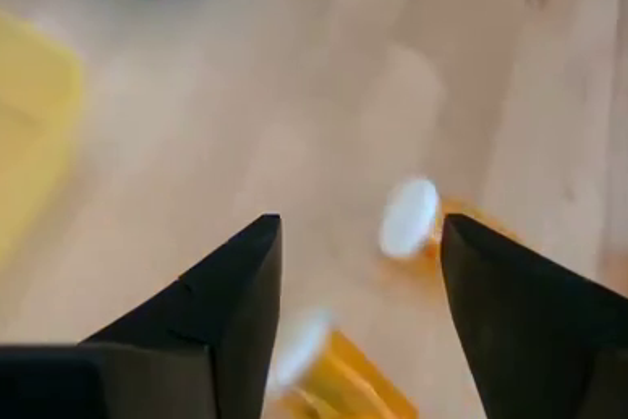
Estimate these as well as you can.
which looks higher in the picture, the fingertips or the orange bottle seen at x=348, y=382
the fingertips
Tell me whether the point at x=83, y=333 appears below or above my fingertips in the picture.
below
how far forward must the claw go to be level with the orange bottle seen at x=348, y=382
around 10.3cm
